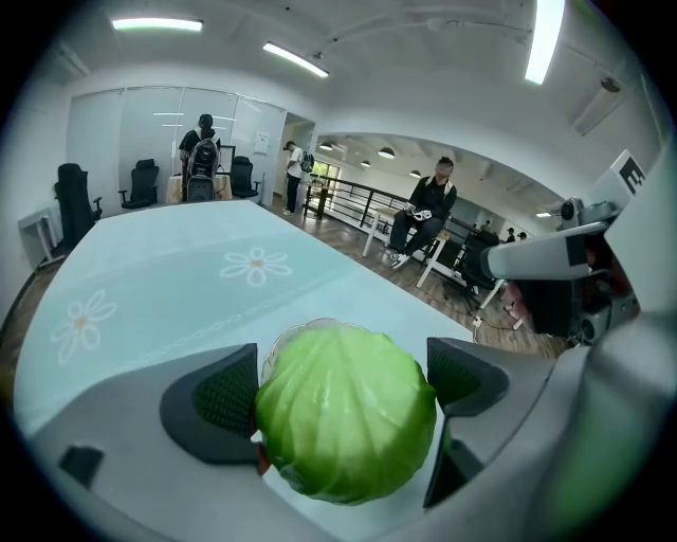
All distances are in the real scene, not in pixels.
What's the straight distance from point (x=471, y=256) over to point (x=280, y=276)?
259.3 centimetres
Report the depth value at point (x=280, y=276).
32.6 centimetres
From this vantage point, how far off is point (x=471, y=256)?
193.5 centimetres
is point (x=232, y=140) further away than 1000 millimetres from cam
yes
